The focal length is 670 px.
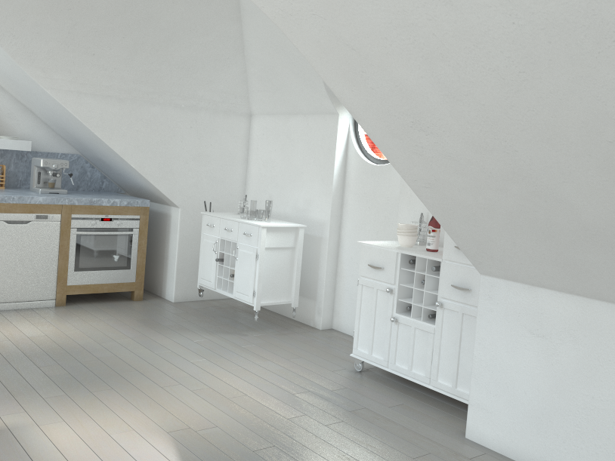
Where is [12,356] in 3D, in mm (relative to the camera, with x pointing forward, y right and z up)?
(4549, -1945, -829)

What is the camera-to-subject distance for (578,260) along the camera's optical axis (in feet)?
9.43

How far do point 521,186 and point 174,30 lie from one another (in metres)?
3.70

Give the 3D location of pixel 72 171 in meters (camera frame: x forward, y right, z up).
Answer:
(6.83, -2.37, 0.60)

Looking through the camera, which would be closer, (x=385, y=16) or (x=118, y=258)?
(x=385, y=16)

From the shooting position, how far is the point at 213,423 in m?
3.67

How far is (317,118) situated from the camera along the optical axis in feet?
19.4

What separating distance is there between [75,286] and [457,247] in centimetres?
365

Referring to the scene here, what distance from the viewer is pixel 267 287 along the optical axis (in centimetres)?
560

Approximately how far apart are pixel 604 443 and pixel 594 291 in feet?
2.29

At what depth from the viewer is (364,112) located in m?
2.84

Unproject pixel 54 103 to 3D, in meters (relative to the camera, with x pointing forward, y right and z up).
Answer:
(5.75, -2.16, 1.09)

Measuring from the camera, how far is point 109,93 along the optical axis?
5.84m

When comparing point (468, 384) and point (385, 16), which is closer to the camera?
point (385, 16)

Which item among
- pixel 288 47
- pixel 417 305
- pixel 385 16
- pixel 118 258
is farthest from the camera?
pixel 118 258

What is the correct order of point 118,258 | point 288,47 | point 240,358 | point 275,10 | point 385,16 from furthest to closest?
point 118,258, point 288,47, point 240,358, point 275,10, point 385,16

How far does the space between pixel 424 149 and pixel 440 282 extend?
58.3 inches

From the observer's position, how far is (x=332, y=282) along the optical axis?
19.3 feet

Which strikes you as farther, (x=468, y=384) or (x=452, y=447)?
(x=468, y=384)

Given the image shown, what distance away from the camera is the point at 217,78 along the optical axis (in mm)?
6101

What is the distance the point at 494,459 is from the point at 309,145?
131 inches

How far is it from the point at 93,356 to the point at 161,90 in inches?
99.5

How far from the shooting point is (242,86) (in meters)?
6.29
